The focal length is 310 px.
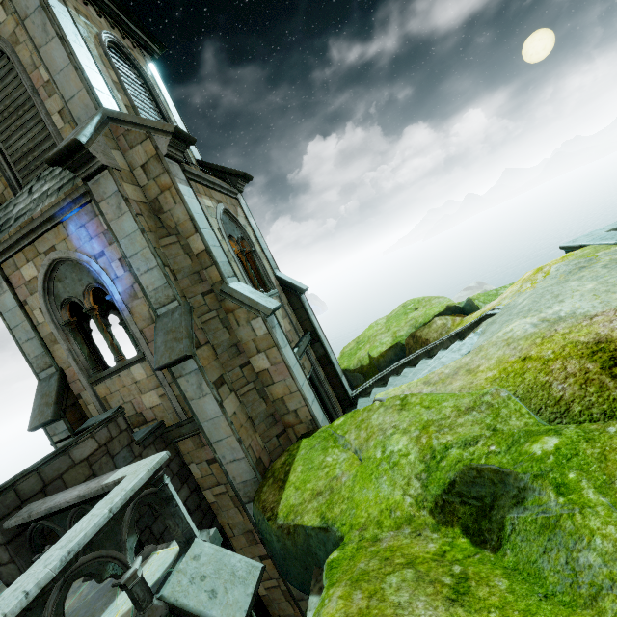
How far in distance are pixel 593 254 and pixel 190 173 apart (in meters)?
10.1

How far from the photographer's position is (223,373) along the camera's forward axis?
24.4 ft

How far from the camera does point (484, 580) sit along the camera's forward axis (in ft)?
9.55

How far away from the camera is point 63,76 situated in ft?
24.5

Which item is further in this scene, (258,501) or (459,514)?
(258,501)

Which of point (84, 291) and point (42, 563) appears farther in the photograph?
point (84, 291)

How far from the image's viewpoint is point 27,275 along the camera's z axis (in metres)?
7.80

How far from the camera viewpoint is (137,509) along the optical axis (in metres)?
3.64

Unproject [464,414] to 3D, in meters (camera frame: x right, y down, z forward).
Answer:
(2.32, 1.57, 4.59)

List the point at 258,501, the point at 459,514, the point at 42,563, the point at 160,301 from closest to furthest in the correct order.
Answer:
1. the point at 42,563
2. the point at 459,514
3. the point at 258,501
4. the point at 160,301

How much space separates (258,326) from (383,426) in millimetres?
3801

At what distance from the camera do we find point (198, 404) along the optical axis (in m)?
6.96

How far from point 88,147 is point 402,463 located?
8.38 metres

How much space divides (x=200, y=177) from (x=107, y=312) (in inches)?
261

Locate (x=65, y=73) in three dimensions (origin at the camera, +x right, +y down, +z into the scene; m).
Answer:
(-5.87, -5.67, 7.45)

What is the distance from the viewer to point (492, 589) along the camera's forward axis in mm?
2797

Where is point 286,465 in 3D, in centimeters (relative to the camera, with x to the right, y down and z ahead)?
(-47, 337, 664)

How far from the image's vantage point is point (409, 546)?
361 cm

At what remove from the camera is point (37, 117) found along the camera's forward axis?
7910 millimetres

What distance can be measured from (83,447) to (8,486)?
48.1 inches

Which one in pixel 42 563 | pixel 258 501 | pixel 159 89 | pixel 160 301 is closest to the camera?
pixel 42 563

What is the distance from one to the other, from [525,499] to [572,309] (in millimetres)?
3491
